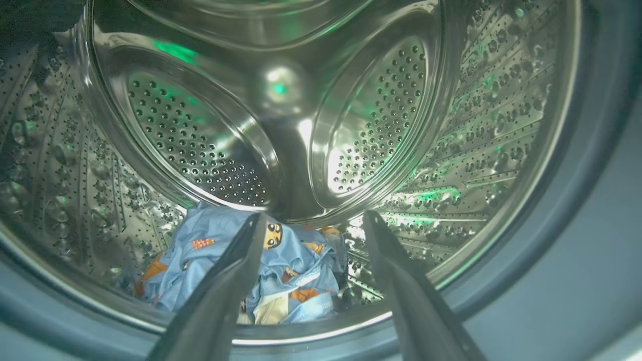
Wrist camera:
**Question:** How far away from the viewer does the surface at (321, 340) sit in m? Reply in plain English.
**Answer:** 0.179m or so.

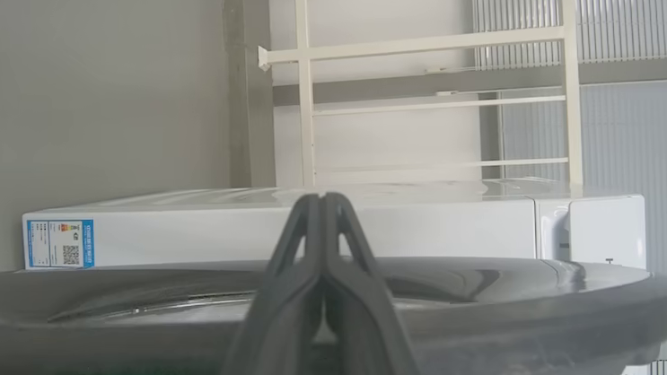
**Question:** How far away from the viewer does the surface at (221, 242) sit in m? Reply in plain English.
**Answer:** 0.537m or so.

